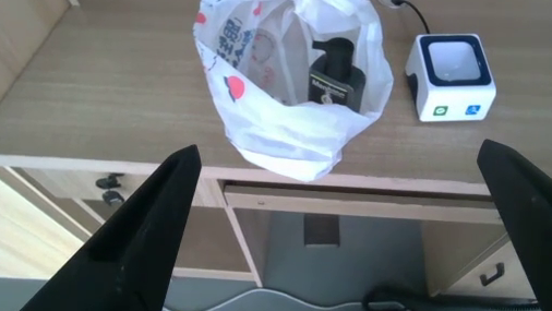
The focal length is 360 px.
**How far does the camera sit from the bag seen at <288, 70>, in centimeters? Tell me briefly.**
Looking through the camera, the bag seen at <288, 70> is about 55.7 centimeters away.

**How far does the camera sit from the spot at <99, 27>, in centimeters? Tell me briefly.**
Looking through the camera, the spot at <99, 27> is about 64.2 centimeters away.

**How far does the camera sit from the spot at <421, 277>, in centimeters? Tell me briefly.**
Looking through the camera, the spot at <421, 277> is about 104.2 centimeters away.

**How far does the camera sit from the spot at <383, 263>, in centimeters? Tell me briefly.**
Looking through the camera, the spot at <383, 263> is about 107.5 centimeters away.

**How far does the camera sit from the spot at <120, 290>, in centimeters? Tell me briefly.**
Looking through the camera, the spot at <120, 290> is about 7.7 centimeters away.

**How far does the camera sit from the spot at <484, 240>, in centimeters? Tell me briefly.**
Looking through the camera, the spot at <484, 240> is about 68.9 centimeters away.

